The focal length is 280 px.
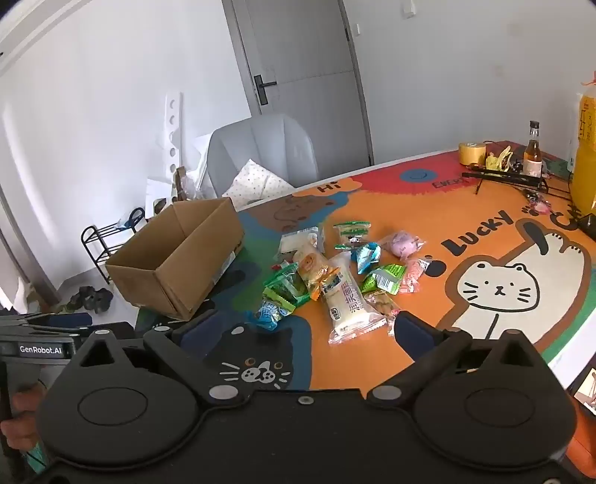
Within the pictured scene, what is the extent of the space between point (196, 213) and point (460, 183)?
556 mm

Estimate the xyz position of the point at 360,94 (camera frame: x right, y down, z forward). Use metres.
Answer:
(0.423, -1.165, 1.891)

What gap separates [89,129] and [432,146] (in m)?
2.349

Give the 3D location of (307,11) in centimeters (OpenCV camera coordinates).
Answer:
(1.3, -170.0, 149.2)

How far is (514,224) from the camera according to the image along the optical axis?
37.9 cm

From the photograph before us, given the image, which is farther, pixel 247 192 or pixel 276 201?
pixel 247 192

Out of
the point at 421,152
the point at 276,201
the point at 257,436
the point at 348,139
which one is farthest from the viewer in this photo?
the point at 348,139

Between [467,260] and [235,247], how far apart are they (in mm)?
375

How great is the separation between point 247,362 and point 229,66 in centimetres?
194.9

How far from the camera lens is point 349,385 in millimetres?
245

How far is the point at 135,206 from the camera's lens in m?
1.880

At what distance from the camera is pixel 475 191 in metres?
0.497

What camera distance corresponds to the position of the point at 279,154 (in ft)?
3.890

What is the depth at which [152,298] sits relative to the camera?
0.349 metres

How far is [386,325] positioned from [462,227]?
0.780 feet

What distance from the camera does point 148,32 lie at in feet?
4.243

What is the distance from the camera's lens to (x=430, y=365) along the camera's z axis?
6.6cm

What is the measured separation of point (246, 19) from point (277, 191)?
1411 mm

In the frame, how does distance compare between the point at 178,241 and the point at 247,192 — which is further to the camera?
the point at 247,192

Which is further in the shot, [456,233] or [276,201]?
[276,201]

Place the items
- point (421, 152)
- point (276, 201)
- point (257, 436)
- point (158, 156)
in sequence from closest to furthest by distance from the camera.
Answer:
1. point (257, 436)
2. point (276, 201)
3. point (421, 152)
4. point (158, 156)

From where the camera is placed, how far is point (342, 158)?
7.009 ft

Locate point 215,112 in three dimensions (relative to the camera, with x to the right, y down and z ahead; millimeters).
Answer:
(-633, -937, 1730)
